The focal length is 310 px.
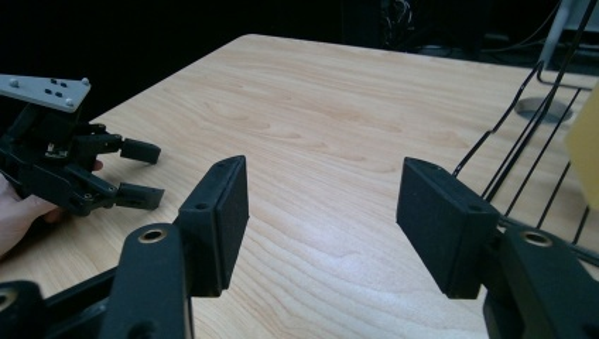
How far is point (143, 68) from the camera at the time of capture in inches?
37.67

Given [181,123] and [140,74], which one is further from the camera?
[140,74]

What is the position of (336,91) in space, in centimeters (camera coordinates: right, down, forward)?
(5.2, -10.6, 41.8)

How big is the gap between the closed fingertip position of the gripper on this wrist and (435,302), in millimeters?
145

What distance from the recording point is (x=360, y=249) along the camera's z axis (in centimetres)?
23.9

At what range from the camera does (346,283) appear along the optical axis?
0.221m

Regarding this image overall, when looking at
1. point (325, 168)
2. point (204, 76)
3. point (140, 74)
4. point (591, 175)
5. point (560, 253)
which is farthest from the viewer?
point (140, 74)

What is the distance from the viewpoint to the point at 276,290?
0.228 metres

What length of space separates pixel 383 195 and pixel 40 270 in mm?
323

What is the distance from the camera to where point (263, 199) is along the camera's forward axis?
297 millimetres

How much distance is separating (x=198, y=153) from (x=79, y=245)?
151 mm

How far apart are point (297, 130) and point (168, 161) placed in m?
0.161

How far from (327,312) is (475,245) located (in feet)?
0.525

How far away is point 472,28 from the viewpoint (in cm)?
135.5

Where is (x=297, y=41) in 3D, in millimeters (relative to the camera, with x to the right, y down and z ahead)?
(-3, -241, 578)

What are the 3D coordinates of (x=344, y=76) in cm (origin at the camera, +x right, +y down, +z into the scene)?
(6.5, -13.3, 44.3)

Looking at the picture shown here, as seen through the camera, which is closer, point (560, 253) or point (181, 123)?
point (560, 253)

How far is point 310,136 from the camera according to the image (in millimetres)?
356

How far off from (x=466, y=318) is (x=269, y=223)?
0.162 meters

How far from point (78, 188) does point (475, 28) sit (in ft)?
5.153

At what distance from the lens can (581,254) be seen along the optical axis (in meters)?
0.166

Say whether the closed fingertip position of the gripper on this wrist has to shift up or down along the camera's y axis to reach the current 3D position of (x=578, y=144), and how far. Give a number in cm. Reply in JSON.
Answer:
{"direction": "up", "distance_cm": 2.4}

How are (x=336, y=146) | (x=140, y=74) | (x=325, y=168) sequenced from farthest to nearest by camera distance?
(x=140, y=74) > (x=336, y=146) > (x=325, y=168)

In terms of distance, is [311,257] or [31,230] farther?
[31,230]

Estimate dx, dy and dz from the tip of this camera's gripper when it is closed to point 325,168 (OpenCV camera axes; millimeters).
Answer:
(18, -7, 200)

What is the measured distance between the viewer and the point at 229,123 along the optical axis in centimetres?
41.0

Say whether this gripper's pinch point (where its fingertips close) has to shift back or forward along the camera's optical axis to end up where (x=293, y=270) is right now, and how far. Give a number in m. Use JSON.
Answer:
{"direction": "forward", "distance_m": 0.124}
